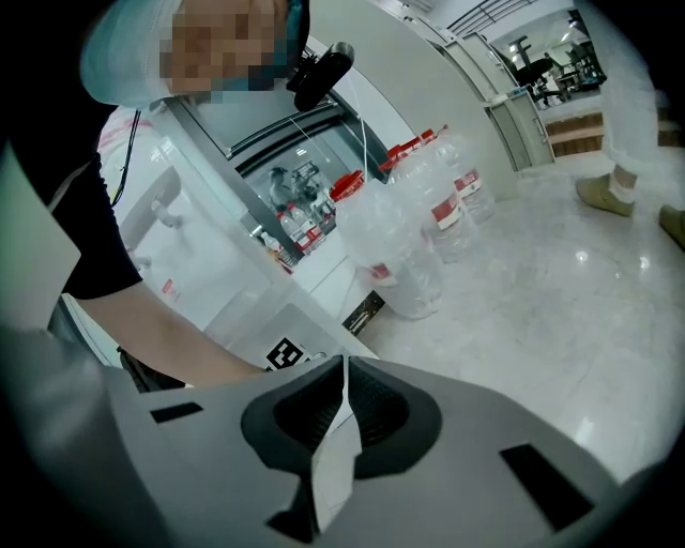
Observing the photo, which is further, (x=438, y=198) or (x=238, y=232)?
(x=438, y=198)

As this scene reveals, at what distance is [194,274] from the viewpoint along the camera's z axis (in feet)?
0.82

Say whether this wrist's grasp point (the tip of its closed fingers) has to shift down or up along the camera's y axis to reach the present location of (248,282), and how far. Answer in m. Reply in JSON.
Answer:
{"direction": "up", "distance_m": 0.040}

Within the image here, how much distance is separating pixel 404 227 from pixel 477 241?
448mm

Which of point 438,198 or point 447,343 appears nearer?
point 447,343

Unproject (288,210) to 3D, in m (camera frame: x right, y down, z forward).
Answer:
(-0.268, -0.306, 0.709)

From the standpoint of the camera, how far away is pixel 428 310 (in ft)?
1.68

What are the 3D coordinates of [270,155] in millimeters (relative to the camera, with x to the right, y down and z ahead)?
(-492, -783, 862)

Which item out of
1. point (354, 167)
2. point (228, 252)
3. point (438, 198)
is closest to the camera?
point (228, 252)

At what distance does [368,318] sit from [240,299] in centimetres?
57.8

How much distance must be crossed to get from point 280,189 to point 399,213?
966 mm

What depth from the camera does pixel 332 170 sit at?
1184mm

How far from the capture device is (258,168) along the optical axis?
901 mm

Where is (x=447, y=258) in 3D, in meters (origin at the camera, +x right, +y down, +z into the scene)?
(0.454, -0.074, 0.646)

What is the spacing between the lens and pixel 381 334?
2.009 ft

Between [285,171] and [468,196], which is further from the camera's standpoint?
[285,171]

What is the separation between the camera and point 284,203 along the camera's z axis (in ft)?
3.46

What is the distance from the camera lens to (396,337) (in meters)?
0.54

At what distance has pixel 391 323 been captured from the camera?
62.2cm

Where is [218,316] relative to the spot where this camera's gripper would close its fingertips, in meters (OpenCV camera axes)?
(-0.241, 0.028, 0.159)

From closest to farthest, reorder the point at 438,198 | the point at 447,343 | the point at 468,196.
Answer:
the point at 447,343 < the point at 438,198 < the point at 468,196

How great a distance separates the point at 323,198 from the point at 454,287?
42.17 inches

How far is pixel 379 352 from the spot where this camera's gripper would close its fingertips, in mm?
498

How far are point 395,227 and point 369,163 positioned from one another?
1.12m

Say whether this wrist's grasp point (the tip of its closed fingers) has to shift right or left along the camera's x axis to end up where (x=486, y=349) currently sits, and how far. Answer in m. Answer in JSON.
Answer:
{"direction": "right", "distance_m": 0.352}

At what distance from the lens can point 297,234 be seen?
72.0 centimetres

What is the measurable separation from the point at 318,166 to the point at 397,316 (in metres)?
1.22
